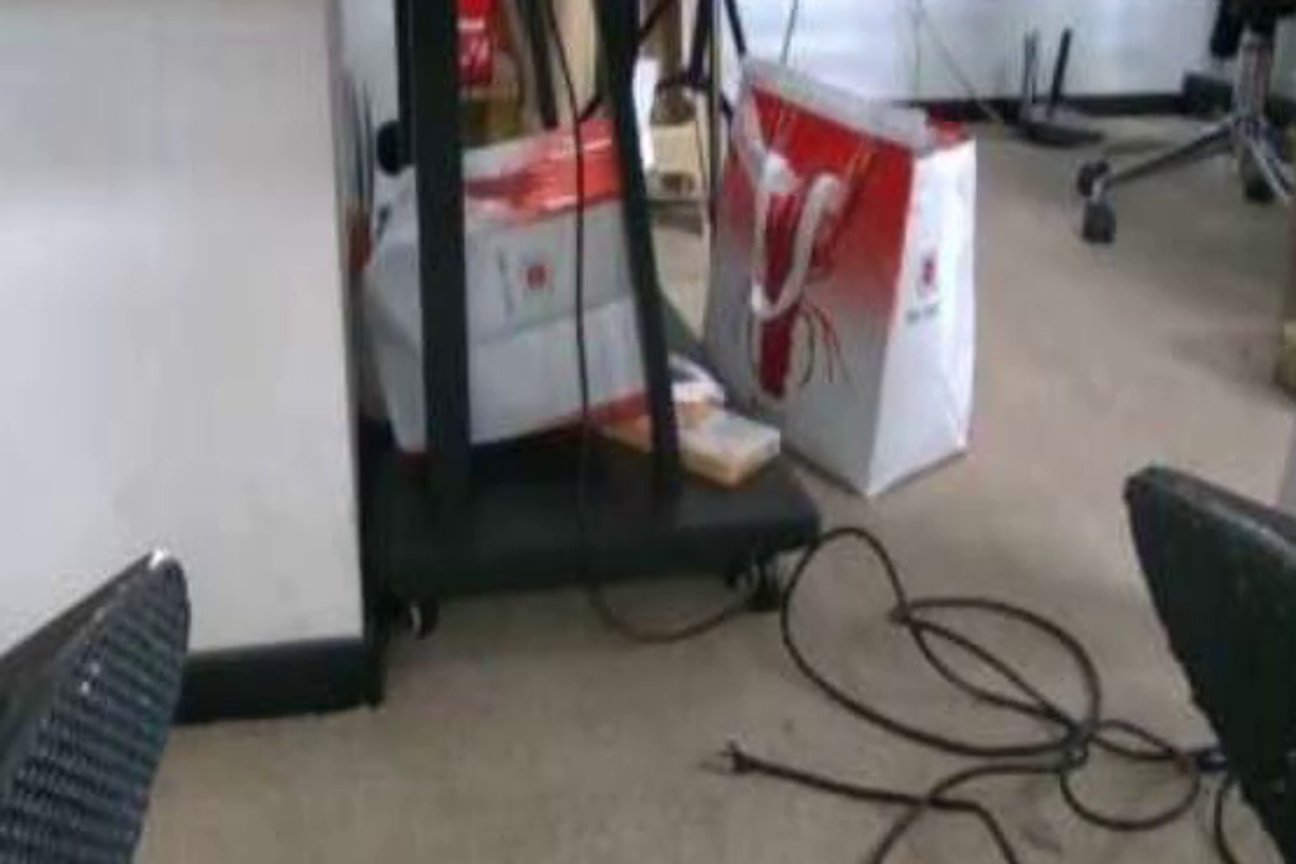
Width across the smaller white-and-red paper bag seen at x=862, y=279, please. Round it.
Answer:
Just about 0.3 meters.
